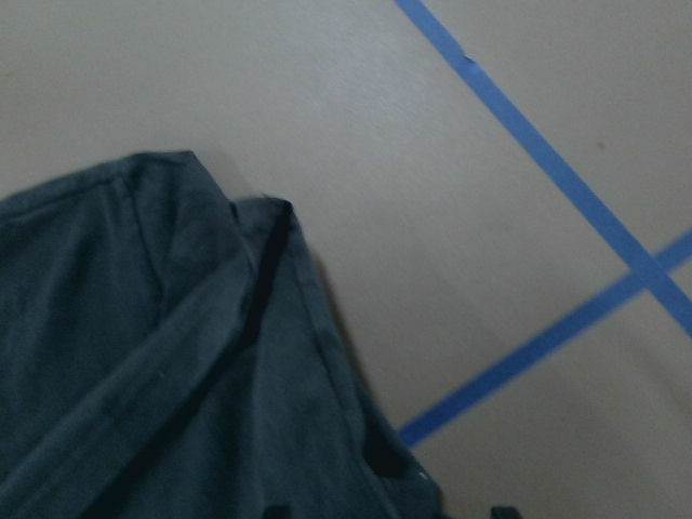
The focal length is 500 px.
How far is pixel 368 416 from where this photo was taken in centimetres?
22.2

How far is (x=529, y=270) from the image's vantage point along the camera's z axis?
223 mm

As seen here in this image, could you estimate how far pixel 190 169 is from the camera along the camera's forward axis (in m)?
0.27

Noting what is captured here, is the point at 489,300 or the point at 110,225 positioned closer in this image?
the point at 489,300

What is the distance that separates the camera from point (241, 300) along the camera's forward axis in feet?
0.78

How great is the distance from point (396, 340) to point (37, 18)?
1.017 feet

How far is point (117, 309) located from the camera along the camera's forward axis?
26.5 centimetres

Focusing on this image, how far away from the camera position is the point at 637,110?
22.4cm

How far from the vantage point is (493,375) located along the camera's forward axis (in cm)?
21.9

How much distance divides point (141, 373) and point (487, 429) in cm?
16.5

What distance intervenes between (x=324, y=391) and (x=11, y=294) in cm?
19.9

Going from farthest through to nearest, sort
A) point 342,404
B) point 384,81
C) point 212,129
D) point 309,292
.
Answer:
1. point 212,129
2. point 384,81
3. point 309,292
4. point 342,404

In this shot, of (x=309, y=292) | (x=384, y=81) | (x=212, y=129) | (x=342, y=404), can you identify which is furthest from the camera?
(x=212, y=129)

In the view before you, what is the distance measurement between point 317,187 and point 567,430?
0.16 meters

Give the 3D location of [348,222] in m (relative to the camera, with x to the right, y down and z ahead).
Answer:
(0.001, -0.018, 0.248)

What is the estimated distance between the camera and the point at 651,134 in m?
0.22

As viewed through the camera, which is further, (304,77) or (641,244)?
(304,77)

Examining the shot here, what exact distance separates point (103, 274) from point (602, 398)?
0.25 meters

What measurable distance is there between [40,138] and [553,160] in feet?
0.96

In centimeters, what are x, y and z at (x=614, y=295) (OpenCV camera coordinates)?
(11.4, 1.6, 21.3)

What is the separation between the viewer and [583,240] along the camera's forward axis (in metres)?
0.22

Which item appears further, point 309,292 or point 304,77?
point 304,77

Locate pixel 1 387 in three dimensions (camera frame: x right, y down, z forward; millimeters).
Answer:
(-191, 72, 275)
